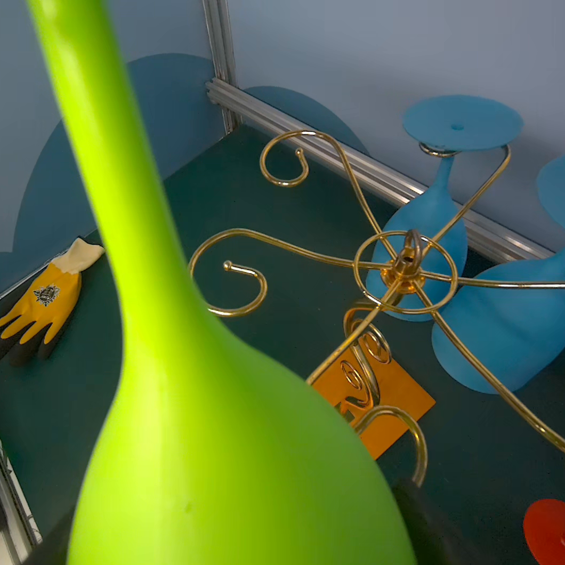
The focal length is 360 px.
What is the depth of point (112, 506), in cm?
6.5
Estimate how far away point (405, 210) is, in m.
0.327
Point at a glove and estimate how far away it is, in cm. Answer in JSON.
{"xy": [45, 305], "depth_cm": 62.2}
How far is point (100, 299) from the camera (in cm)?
64.7
